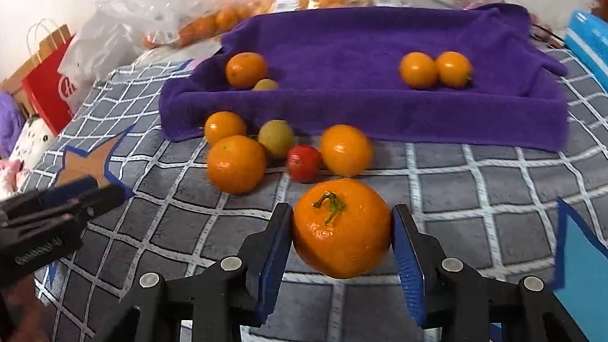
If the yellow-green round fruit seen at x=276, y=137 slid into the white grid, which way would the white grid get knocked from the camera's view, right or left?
right
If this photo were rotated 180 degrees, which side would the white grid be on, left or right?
left
